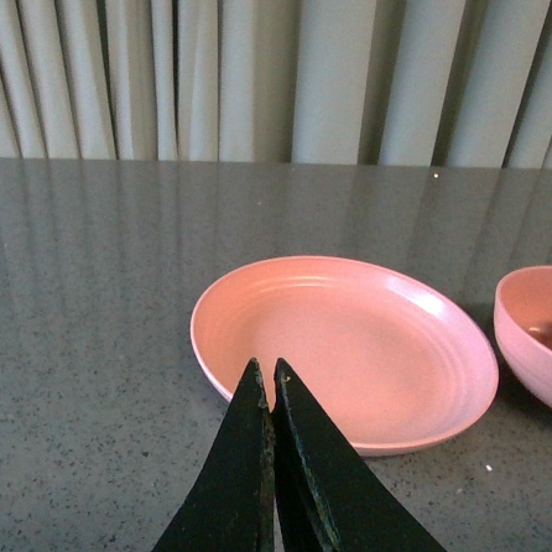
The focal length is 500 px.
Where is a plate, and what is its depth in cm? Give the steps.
Location: (392, 359)
Edge pixels: (205, 291), (487, 407)
Apparent span = sqrt((487 - 205)^2 + (407 - 291)^2) = 305 px
Physical span: about 19.0 cm
Depth = focal length * physical span / apparent span = 500 * 19.0 / 305 = 31.1 cm
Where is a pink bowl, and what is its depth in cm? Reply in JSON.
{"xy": [543, 301], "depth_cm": 35.3}
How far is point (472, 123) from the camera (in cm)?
69.3
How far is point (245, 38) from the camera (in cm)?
62.1
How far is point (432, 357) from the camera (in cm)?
33.4
